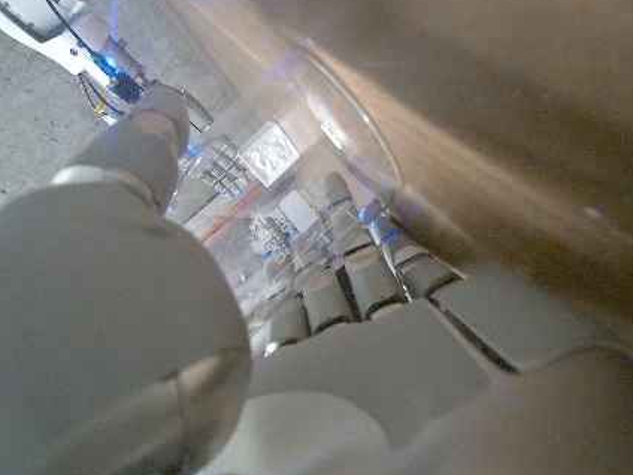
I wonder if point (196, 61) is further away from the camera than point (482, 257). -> yep
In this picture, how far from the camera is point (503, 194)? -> 7.2 centimetres
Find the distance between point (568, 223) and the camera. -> 6.0 centimetres
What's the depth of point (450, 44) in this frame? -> 5.5 centimetres
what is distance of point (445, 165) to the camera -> 8.7 centimetres
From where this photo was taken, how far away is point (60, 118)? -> 85.0 centimetres
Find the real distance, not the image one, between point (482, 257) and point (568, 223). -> 5.2 centimetres
